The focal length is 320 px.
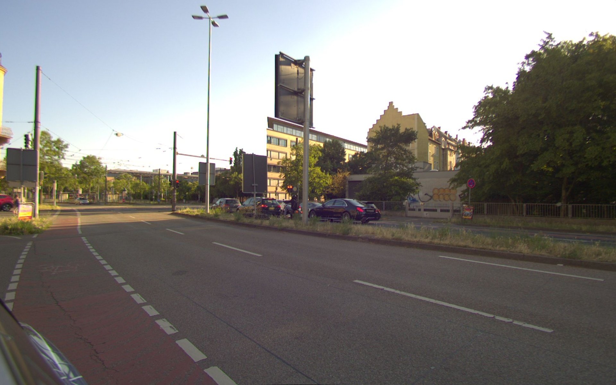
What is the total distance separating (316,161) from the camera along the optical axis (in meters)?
50.3

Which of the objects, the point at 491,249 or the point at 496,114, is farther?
the point at 496,114

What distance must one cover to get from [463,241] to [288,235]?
6.12m

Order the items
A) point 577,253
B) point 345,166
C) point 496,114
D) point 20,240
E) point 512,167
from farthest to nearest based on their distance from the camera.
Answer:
1. point 345,166
2. point 496,114
3. point 512,167
4. point 20,240
5. point 577,253

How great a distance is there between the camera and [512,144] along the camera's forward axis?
23.8 metres

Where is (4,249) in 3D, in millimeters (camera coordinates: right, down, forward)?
(-9042, 1694, 9678)

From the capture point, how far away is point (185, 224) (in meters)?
18.7

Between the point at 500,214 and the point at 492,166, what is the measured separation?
7.62 metres

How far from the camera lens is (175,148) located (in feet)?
108

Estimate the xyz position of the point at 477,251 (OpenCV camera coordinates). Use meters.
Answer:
(4.30, 1.44, 7.89)

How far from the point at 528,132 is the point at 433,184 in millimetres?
17710

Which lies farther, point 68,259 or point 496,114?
point 496,114

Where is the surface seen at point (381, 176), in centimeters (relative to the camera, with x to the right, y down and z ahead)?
(753, -141, 3066)

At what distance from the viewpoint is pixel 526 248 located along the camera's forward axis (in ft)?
25.5

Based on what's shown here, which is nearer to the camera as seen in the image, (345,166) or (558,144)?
(558,144)

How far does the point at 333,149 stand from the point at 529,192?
120 ft

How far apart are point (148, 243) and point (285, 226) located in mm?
5384

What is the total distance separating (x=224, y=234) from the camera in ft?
42.9

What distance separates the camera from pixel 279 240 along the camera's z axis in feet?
36.5

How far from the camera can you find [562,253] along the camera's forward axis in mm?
7151

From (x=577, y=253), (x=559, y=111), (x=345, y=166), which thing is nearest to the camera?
(x=577, y=253)

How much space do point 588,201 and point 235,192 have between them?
65.3 m

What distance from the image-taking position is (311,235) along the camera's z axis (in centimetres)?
1189
